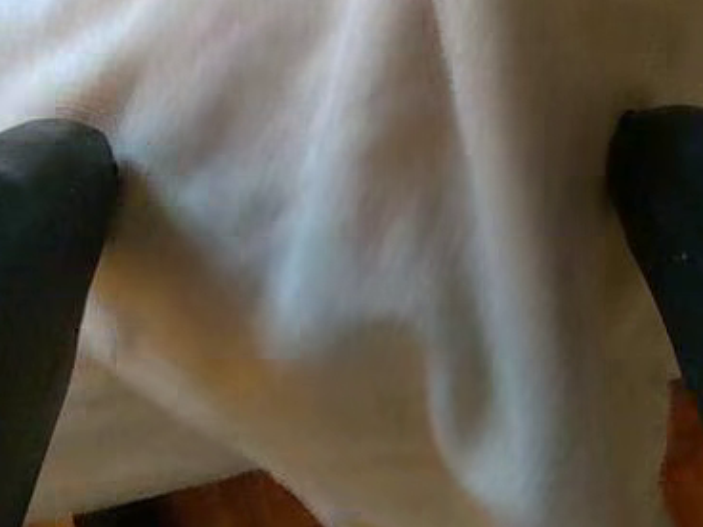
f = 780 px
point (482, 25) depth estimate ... 7.5 centimeters.
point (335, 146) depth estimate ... 8.6 centimeters.
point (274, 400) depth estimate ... 10.6 centimeters.
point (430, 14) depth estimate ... 7.7 centimeters.
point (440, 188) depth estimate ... 8.7 centimeters.
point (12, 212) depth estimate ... 7.1 centimeters.
